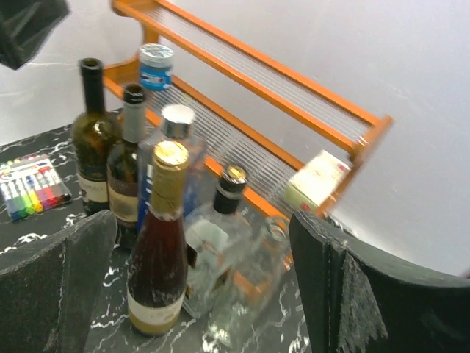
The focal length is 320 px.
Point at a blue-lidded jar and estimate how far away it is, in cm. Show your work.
Position in the image: (156, 53)
Endpoints: (153, 90), (157, 43)
Span in pixels = sqrt((157 - 153)^2 + (90 - 43)^2) = 47 px
Real span: about 8.7 cm
Distance = focal length * real span / span in pixels = 320 * 8.7 / 47 = 59.2 cm
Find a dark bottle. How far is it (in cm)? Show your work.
Position in the image: (158, 262)
Endpoints: (138, 235), (184, 240)
Span in pixels = sqrt((184 - 138)^2 + (240 - 235)^2) = 46 px
Real span: about 4.8 cm
Distance = focal length * real span / span in pixels = 320 * 4.8 / 46 = 33.4 cm
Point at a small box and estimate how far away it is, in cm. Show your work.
Position in the image: (313, 183)
Endpoints: (301, 168), (328, 195)
Span in pixels = sqrt((328 - 301)^2 + (195 - 168)^2) = 38 px
Real span: about 5.7 cm
Distance = focal length * real span / span in pixels = 320 * 5.7 / 38 = 48.0 cm
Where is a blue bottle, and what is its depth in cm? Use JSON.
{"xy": [175, 129], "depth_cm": 31.4}
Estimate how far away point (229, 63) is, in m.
0.479
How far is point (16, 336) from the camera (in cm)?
7.5
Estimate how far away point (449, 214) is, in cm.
55.5
